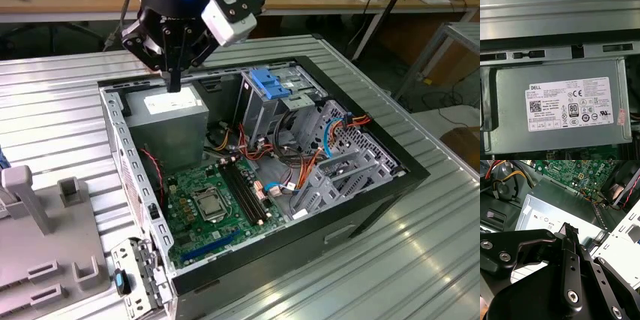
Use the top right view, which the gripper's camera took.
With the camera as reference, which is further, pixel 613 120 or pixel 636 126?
pixel 636 126

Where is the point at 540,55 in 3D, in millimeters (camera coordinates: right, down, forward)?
(-18, -21, 208)

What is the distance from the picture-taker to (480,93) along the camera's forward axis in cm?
20.2

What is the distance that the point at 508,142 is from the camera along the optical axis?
0.702 feet

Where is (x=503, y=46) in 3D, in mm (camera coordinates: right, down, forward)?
(-49, -29, 206)

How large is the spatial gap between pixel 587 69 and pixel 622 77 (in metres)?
0.033

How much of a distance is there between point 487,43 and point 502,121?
0.232 feet

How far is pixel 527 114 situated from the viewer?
8.49 inches

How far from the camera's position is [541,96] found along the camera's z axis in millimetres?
217

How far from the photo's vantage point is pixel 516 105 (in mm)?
215

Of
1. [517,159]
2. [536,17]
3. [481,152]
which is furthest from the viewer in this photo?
[536,17]

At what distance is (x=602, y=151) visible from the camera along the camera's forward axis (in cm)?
35.9

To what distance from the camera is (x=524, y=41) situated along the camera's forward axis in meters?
0.206

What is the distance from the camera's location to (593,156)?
0.358 metres

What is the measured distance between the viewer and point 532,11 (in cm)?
37.7

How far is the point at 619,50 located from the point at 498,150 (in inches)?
5.49

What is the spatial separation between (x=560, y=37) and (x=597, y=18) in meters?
0.194

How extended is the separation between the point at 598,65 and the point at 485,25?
22.9cm

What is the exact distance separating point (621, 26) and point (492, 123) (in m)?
0.266

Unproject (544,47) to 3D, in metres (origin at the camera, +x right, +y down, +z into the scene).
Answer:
(-0.013, -0.029, 0.208)

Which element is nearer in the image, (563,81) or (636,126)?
(563,81)

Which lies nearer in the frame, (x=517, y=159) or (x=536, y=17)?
(x=517, y=159)

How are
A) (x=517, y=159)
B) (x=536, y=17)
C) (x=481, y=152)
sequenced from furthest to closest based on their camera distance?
(x=536, y=17) → (x=517, y=159) → (x=481, y=152)
